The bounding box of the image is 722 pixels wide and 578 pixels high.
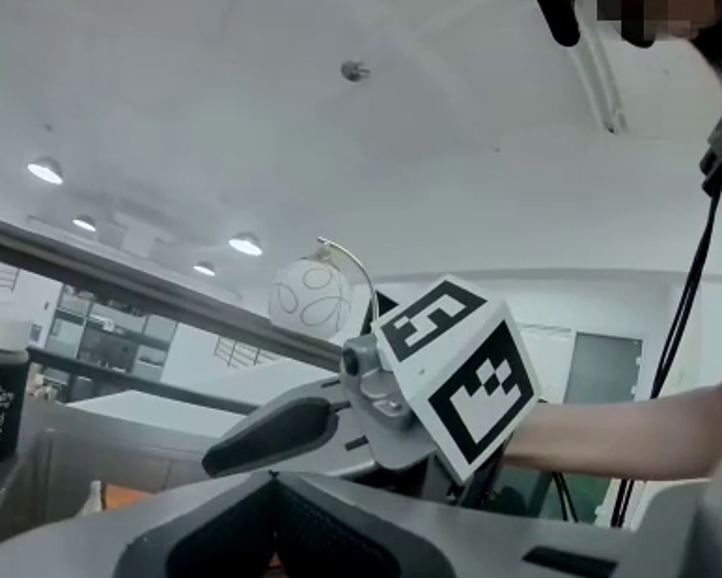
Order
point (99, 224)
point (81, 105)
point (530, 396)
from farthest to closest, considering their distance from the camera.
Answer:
point (99, 224), point (81, 105), point (530, 396)

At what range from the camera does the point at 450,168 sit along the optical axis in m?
3.22

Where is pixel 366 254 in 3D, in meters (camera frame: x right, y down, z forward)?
(0.077, -0.443, 3.724)

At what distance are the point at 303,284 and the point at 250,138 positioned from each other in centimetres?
364.9

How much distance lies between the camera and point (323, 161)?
11.689ft

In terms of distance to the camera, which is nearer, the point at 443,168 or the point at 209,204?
the point at 443,168

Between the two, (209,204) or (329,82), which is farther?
(209,204)

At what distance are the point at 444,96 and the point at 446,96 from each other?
1.7 cm

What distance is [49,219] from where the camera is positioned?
3.47 metres

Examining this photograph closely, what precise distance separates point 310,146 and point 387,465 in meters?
3.79

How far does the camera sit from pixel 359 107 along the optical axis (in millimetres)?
2864

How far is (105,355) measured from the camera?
4.45m

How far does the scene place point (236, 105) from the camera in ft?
9.24

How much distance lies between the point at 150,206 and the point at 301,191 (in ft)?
9.52

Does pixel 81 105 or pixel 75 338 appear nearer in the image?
pixel 81 105

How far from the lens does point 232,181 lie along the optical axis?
3.86 metres

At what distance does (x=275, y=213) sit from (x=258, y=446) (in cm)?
468.0

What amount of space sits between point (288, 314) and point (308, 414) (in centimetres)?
22.5

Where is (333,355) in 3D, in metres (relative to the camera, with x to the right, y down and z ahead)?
(-0.069, 0.173, 0.730)

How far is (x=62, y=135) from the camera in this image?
2.50 metres

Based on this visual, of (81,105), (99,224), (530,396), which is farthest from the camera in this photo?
(99,224)

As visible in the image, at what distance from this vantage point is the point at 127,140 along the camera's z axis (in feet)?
9.75

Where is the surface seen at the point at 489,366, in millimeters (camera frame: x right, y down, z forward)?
(58, 32, 123)
